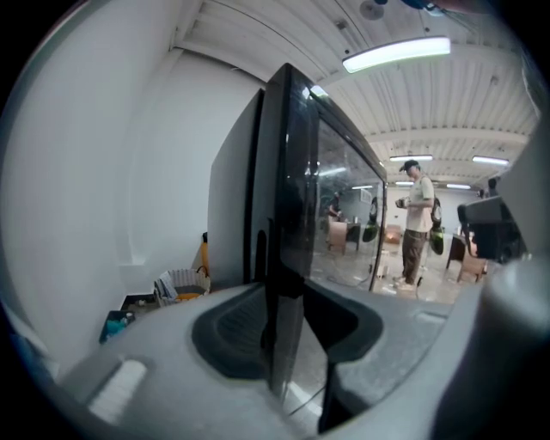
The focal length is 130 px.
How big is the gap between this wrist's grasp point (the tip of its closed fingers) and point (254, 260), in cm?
3.4

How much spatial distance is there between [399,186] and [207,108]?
6.42 m

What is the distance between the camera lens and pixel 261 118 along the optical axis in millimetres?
107

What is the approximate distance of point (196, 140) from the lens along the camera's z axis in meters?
1.06

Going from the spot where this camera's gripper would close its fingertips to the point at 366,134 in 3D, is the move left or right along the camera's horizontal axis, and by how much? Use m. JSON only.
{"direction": "right", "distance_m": 2.121}

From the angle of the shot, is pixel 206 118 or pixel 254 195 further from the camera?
pixel 206 118

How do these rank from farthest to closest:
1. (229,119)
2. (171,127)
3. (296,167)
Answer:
1. (229,119)
2. (171,127)
3. (296,167)

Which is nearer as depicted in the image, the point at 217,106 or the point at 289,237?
the point at 289,237

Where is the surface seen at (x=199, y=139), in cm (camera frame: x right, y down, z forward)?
(-81.2, -80.1, 107.8)

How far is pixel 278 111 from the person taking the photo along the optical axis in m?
0.09

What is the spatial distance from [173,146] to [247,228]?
1.44 m

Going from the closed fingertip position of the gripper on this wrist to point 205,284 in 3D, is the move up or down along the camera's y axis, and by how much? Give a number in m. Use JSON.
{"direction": "down", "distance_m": 0.449}

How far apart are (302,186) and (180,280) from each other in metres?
1.22

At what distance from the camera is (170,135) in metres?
0.89

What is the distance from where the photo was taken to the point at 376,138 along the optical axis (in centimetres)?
240.2

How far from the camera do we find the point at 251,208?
0.12 m

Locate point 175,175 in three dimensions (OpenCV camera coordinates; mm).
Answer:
(-967, -397, 986)

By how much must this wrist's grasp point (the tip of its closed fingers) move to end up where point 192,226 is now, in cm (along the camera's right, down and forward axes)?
(-85.8, 2.4, 100.8)

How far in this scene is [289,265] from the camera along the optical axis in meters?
0.10

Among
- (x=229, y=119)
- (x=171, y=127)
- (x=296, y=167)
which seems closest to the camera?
(x=296, y=167)

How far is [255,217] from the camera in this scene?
4.31 inches

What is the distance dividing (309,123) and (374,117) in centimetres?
324.9

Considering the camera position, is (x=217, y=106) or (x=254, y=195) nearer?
(x=254, y=195)

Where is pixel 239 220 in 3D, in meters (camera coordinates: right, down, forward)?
(-0.040, 0.002, 0.126)

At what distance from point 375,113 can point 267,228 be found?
322.1cm

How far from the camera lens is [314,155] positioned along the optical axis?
0.10 m

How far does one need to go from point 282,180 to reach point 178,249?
4.510 ft
